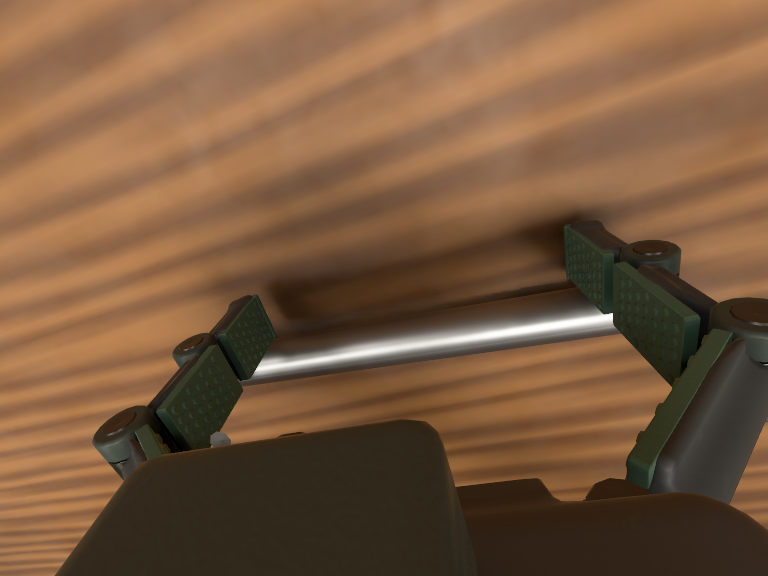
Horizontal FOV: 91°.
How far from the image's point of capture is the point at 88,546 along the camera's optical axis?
0.030 metres

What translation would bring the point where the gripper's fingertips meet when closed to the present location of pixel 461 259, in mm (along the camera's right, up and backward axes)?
(25, 12, 0)

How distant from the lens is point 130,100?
0.149 m

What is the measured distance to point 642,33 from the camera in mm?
122

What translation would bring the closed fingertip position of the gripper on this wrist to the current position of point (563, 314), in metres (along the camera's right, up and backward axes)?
(0.066, -0.013, 0.013)

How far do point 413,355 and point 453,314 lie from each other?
27 mm

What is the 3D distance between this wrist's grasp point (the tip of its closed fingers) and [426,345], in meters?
0.029

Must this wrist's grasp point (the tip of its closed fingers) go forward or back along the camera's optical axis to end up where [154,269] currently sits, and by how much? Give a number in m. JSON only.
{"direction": "forward", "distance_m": 0.020}

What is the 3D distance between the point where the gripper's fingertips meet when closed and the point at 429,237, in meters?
0.024

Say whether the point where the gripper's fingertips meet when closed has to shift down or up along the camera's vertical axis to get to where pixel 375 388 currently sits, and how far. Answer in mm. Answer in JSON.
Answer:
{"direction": "down", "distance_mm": 61}

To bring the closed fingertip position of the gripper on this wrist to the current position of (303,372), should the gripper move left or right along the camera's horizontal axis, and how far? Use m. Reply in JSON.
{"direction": "left", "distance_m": 0.051}

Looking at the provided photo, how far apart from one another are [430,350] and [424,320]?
0.014 meters

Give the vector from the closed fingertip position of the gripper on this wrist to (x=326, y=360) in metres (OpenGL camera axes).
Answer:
(-0.038, -0.037, -0.012)

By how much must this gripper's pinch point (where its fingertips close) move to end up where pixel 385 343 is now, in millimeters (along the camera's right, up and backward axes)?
(-9, -27, -5)

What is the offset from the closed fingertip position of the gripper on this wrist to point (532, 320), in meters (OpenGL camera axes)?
(0.054, -0.015, 0.010)

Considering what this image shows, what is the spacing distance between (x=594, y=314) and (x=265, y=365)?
0.154 meters

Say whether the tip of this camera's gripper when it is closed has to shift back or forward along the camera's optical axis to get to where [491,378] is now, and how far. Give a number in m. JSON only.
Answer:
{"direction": "forward", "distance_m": 0.038}

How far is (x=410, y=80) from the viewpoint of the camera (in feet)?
0.445

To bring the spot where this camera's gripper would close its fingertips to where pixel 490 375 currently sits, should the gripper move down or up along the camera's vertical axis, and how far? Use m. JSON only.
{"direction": "down", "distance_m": 0.050}

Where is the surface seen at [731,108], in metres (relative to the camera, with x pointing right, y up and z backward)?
(0.121, 0.063, -0.131)
